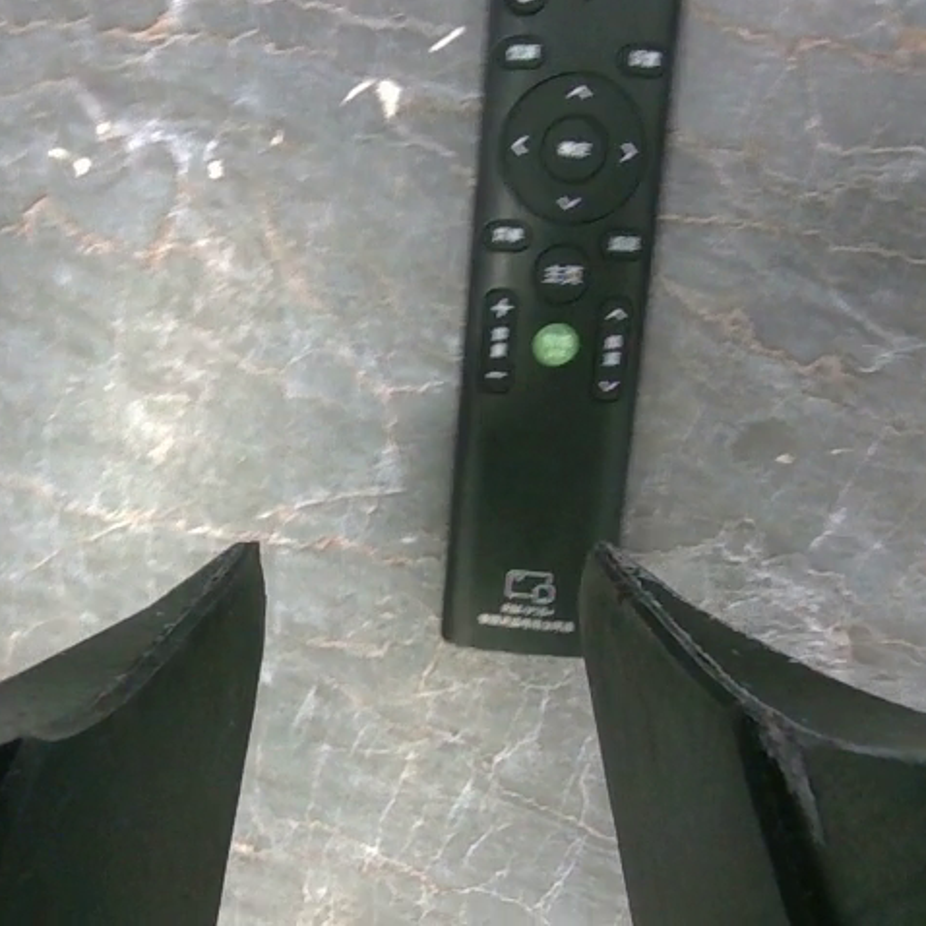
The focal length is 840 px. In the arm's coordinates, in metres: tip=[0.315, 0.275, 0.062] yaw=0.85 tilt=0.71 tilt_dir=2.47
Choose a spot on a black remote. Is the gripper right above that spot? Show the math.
Black remote: at (564, 326)
Where the gripper would land: (434, 495)
Offset right in the picture ≈ 0.028 m
Offset up in the picture ≈ 0.041 m
Picture right, in the arm's axes = (cos(yaw), sin(yaw)) = (cos(0.85), sin(0.85)) = (0.660, 0.751)
Picture up, in the arm's axes = (-sin(yaw), cos(yaw)) = (-0.751, 0.660)
Move = offset right · picture right + offset up · picture up = 0.028 · (0.660, 0.751) + 0.041 · (-0.751, 0.660) = (-0.012, 0.048) m
New position = tip + move = (0.315, 0.275) + (-0.012, 0.048) = (0.303, 0.323) m
Length of the move = √((-0.012)² + 0.048²) = 0.049 m
Lined up (within 0.02 m)? 0.049 ≥ 0.02, so no
